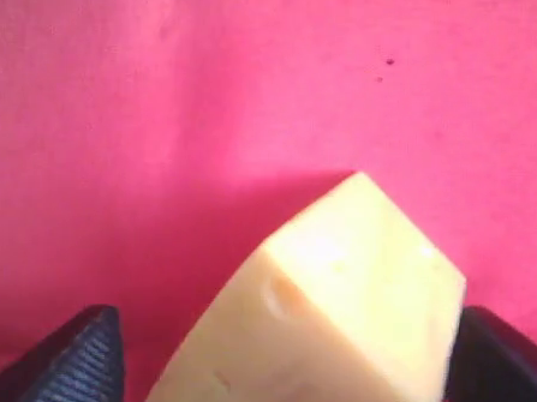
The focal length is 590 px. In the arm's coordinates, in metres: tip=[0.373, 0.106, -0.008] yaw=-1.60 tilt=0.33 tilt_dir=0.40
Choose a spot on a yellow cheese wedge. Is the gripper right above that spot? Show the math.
Yellow cheese wedge: pixel (312, 363)
Spot straight below the gripper: (282, 341)
Offset right in the image ~ 0.009 m
Offset up in the image ~ 0.007 m (as if seen from straight overhead; perspective puts the point's pixel below the landing spot)
Image right, in the arm's axes = (cos(yaw), sin(yaw)) = (cos(-1.60), sin(-1.60)) = (-0.029, -1.000)
Image up, in the arm's axes = (-sin(yaw), cos(yaw)) = (1.000, -0.029)
Move = offset right * image right + offset up * image up = 0.009 * (-0.029, -1.000) + 0.007 * (1.000, -0.029) = (0.007, -0.009) m
Target = tip + move = (0.373, 0.106) + (0.007, -0.009) = (0.380, 0.097) m
Distance to move = sqrt(0.007**2 + (-0.009)**2) = 0.011 m
Lined up (within 0.02 m)? 0.011 < 0.02, so yes
